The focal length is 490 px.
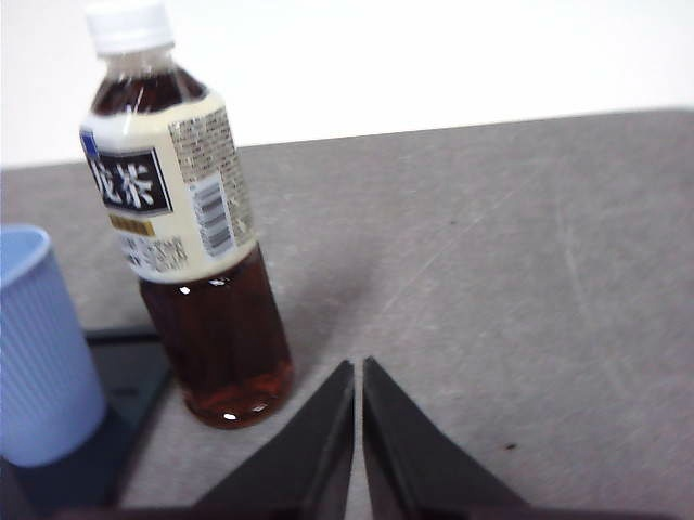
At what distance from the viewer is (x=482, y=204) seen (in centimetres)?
47.2

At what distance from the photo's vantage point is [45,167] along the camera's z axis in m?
0.699

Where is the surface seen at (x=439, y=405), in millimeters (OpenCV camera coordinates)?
(46, 81, 270)

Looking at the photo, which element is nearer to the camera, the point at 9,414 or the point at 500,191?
the point at 9,414

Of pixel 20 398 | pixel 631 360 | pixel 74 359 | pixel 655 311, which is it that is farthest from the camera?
pixel 655 311

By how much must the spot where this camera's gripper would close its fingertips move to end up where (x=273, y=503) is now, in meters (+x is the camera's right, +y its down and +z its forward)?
(-0.012, 0.004, -0.057)

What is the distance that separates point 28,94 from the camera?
2.147 ft

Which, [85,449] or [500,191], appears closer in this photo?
[85,449]

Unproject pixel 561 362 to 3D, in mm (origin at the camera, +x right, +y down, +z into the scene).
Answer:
(120, 61, 288)

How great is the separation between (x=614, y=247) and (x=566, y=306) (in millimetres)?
90

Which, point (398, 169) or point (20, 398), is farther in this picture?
point (398, 169)

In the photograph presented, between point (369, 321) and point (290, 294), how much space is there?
0.238ft

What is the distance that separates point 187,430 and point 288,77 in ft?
1.641

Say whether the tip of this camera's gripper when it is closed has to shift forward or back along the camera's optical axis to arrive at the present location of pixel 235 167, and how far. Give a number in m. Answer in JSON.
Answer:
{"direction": "forward", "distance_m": 0.091}

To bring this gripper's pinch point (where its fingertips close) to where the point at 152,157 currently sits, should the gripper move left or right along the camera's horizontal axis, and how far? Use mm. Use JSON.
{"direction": "left", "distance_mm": 77}

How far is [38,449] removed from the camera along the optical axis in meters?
0.255

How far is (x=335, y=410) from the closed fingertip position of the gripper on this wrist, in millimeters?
30

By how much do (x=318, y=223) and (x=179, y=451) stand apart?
256 millimetres

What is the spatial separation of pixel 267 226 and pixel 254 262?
254 mm

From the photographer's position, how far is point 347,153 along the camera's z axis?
2.082ft

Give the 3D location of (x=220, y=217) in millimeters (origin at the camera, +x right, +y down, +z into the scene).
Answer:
(-57, -17, 206)

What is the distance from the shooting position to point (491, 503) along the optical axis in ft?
0.216

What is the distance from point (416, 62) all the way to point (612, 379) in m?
0.488

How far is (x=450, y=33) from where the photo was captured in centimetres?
61.5

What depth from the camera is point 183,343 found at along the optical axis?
23.3cm

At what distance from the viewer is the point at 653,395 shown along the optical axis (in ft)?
0.851

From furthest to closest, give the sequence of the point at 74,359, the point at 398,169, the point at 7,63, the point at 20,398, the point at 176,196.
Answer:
the point at 7,63 > the point at 398,169 > the point at 74,359 > the point at 20,398 > the point at 176,196
